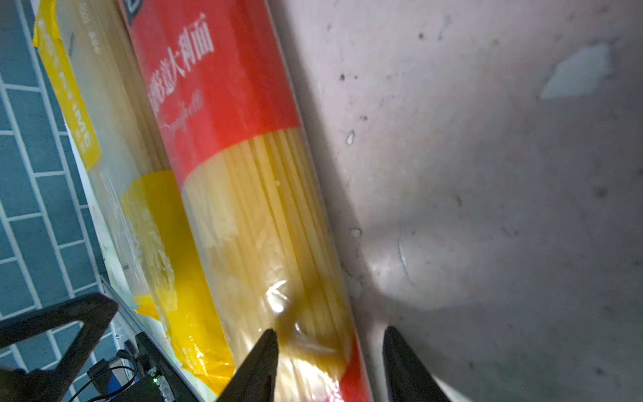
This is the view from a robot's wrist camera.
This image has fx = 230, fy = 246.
Need depth of point (x=470, y=17) from the camera. No need to be exact.

About 0.06 m

What's the distance from my viewpoint to point (x=466, y=270)? No need to be exact.

About 0.07 m

How far is point (x=150, y=241) from me, looking through this camera? No need to be exact.

About 0.17 m

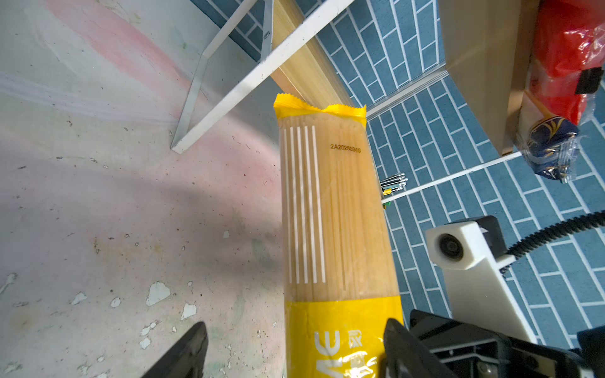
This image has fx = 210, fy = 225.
Need depth of point (x=498, y=352) from the camera. No need to be exact.

About 0.12 m

What's the distance from my viewpoint to point (x=194, y=310)? No need to be exact.

About 0.23 m

How far is point (x=518, y=54) from me, looking through this camera? No need to be exact.

About 0.18 m

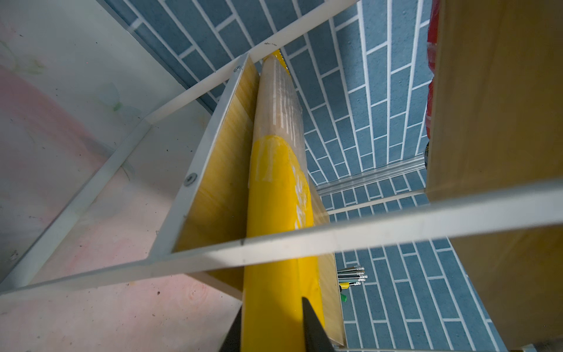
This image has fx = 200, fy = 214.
Need depth of point (x=99, y=191) from the camera. No need to be exact.

About 0.20 m

What's the distance from my viewpoint to point (x=86, y=248)? No need to be exact.

About 0.18 m

How far is point (x=448, y=116) from me, looking through this camera? No need to be exact.

About 0.20 m

